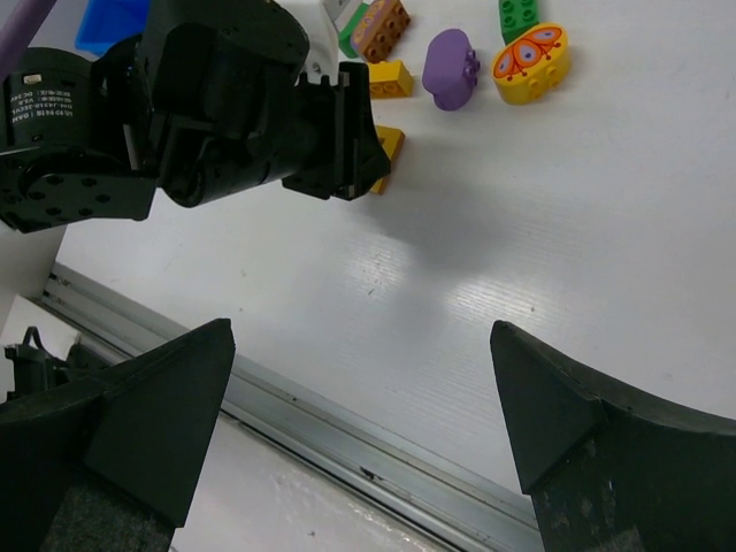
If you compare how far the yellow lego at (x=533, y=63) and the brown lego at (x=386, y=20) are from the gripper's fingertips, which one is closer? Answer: The yellow lego
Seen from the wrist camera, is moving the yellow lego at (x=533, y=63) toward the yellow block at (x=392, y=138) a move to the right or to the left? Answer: Left
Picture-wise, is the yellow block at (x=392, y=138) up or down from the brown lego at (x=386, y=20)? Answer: Down
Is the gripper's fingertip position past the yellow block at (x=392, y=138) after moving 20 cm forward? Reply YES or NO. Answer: NO
